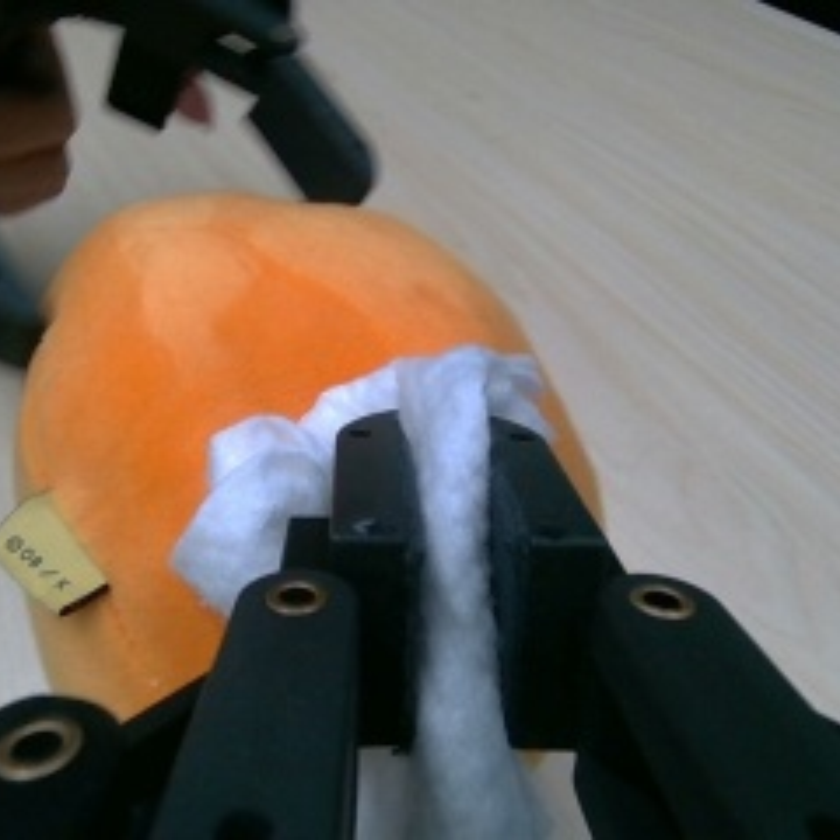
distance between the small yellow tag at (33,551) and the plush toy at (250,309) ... 5.0 cm
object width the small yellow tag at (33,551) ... 1.1 cm
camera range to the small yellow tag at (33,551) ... 11.3 cm
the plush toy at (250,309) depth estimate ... 12.3 cm
